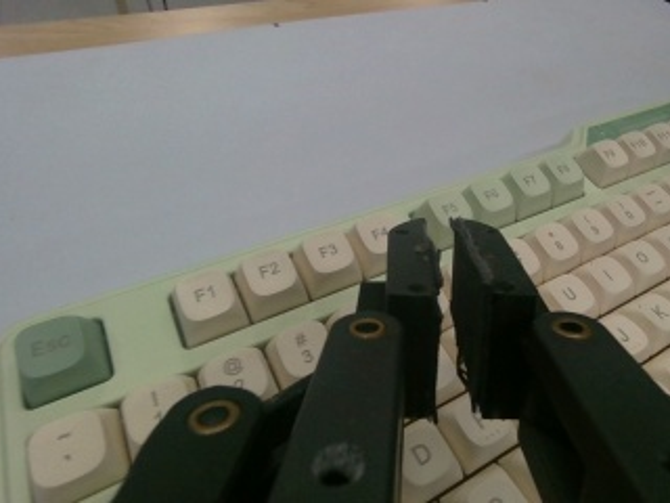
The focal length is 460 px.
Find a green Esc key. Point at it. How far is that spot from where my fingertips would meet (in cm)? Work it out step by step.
Where the fingertips would meet: pixel (434, 259), depth ≈ 11.2 cm
Green Esc key: pixel (61, 353), depth ≈ 11.1 cm
Forward = object depth − fingertip depth = 11.1 − 11.2 = -0.1 cm
Right of the fingertips ≈ -9.2 cm
Down from the fingertips ≈ 2.3 cm
Distance = √(forward² + right² + down²) = √((-0.1)² + (-9.2)² + 2.3²) = 9.5 cm
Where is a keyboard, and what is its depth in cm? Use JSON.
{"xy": [662, 216], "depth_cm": 18.0}
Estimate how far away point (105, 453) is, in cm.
10.1
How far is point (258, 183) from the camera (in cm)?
21.8
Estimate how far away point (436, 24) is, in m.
0.37
